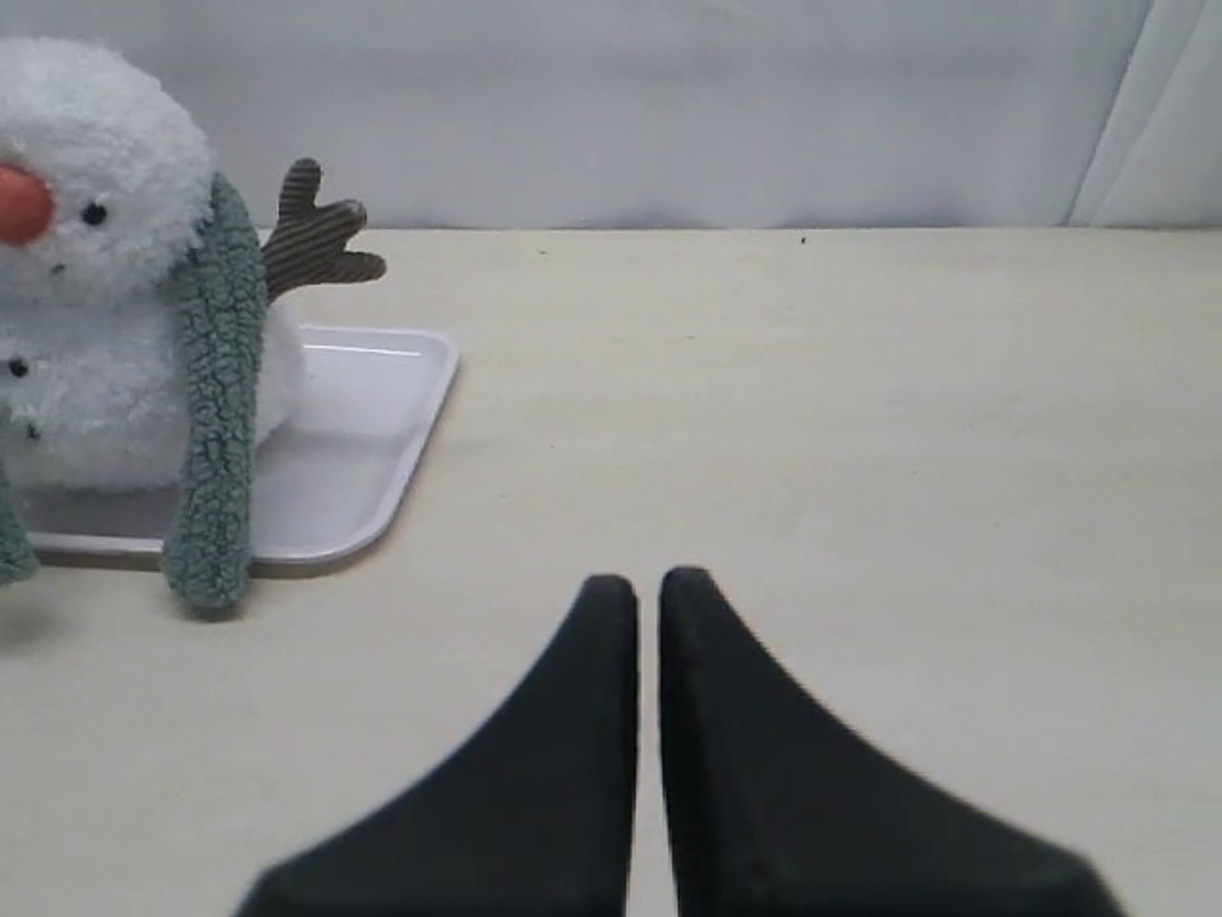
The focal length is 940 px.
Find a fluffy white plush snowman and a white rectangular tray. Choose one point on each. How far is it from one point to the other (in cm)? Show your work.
Fluffy white plush snowman: pixel (107, 167), depth: about 33.5 cm
White rectangular tray: pixel (333, 472), depth: about 44.3 cm
Difference in the image plane: about 12.3 cm
Depth difference = 44.3 - 33.5 = 10.8 cm
Total distance = sqrt(difference in the image plane^2 + depth difference^2) = sqrt(12.3^2 + 10.8^2) = 16.4 cm
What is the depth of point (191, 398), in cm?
36.2
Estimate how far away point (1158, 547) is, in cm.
40.8
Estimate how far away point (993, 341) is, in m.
0.559
